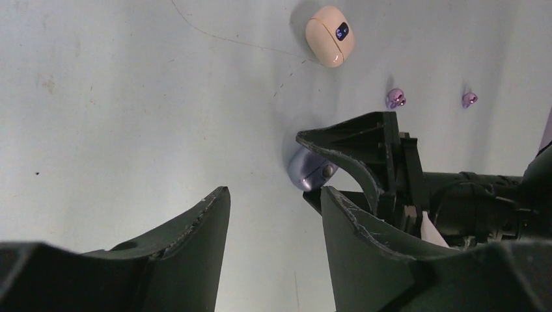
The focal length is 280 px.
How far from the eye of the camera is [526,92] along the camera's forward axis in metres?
0.58

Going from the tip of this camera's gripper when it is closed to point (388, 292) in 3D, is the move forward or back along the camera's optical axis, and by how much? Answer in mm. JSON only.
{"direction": "back", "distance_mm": 92}

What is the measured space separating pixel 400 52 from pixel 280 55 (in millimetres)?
178

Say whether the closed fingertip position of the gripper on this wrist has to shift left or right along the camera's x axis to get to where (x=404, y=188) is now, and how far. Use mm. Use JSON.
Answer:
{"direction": "right", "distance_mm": 90}

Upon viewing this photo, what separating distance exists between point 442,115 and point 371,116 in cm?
26.3

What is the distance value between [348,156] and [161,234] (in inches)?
6.12

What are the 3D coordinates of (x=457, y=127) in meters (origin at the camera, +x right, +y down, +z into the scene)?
(0.297, -0.049, 0.461)

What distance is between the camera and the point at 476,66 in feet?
1.50

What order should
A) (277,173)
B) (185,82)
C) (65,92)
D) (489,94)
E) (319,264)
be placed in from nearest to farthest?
(65,92) → (185,82) → (277,173) → (319,264) → (489,94)

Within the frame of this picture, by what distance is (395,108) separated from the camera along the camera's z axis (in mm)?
367

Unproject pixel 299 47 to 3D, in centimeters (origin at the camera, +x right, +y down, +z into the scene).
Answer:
(2.1, -10.7, 27.5)

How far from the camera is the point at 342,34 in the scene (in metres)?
0.27

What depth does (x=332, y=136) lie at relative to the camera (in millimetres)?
248

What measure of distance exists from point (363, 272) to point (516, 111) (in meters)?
0.70

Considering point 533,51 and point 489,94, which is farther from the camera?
point 533,51

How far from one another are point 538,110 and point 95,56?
0.84 m

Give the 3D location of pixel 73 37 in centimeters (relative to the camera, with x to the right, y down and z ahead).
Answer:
(-13.6, -7.9, 18.3)

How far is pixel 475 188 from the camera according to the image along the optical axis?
7.67 inches

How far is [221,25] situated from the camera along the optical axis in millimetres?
231

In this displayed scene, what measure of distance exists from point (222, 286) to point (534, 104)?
0.75m

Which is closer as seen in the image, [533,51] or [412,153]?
[412,153]

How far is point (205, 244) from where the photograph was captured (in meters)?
0.10

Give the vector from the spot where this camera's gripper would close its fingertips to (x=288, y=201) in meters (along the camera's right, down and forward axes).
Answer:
(0.013, 0.031, 0.156)

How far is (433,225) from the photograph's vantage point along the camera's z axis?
7.16 inches

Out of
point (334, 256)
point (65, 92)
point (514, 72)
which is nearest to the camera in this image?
point (334, 256)

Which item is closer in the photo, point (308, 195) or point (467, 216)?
point (467, 216)

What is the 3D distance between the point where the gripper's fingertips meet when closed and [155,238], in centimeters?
7.7
